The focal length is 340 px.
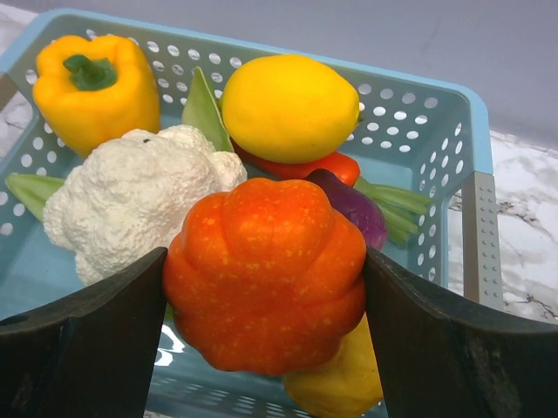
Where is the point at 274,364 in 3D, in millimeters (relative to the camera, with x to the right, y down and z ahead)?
(-2, 53, 118)

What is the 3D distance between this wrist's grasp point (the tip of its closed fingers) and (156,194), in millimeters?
64

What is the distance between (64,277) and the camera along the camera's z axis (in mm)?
228

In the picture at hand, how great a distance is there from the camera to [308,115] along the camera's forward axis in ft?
0.601

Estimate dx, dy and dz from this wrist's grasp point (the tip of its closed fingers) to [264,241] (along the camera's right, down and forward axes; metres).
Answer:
(0.001, -0.010, -0.041)

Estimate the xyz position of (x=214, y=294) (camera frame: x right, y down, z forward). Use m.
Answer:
(-0.022, 0.028, 0.113)

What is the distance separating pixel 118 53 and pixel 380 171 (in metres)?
0.206

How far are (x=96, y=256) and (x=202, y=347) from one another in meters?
0.083

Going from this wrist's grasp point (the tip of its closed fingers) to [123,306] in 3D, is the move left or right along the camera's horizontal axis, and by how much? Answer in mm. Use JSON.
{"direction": "left", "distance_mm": 39}

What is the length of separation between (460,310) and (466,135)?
0.158 meters

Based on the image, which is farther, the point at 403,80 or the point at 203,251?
the point at 403,80

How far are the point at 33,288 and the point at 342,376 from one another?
205mm

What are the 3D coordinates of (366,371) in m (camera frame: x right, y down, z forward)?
(0.040, 0.076, 0.160)

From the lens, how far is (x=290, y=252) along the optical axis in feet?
0.357

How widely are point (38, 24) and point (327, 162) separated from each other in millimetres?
211

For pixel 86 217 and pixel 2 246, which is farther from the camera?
pixel 2 246

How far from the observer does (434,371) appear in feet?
0.253

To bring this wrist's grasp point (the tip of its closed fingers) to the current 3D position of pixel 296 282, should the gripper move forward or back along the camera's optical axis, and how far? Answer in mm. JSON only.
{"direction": "back", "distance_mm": 37}

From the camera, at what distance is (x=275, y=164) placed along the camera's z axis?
0.770ft

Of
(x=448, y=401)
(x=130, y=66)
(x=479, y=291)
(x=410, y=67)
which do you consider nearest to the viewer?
(x=448, y=401)

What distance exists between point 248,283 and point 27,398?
0.061 meters

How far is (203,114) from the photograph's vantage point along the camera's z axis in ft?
0.705

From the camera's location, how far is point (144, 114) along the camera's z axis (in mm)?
220

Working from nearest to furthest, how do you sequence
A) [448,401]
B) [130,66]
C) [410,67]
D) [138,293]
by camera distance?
[448,401] → [138,293] → [130,66] → [410,67]

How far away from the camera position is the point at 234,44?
222 millimetres

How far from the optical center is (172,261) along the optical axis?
0.123m

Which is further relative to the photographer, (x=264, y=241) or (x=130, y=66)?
(x=130, y=66)
